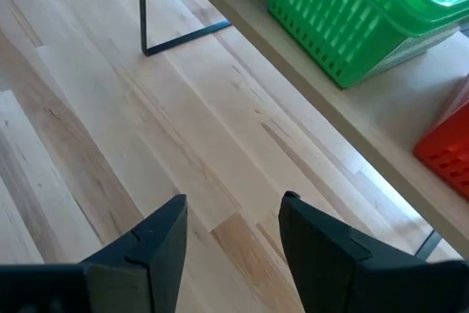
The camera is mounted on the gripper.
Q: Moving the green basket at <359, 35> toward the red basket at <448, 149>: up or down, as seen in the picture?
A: down
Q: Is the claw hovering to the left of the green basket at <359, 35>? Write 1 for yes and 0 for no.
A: 1
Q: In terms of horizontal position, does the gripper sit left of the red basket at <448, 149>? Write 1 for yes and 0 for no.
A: 1
